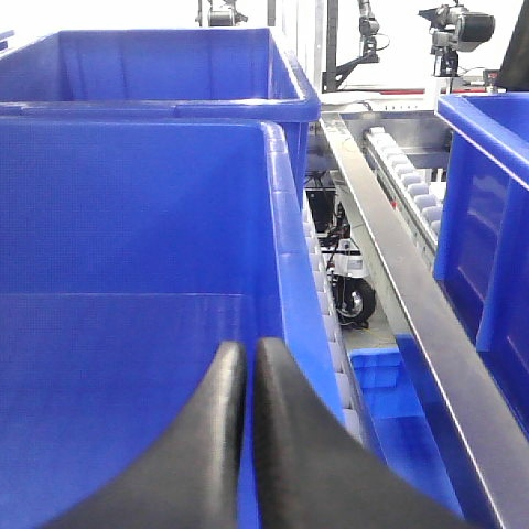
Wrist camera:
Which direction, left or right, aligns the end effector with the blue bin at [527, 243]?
right

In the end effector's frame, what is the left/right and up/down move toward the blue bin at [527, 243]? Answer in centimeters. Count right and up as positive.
[18, -6]

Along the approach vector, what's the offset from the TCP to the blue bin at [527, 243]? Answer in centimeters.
22

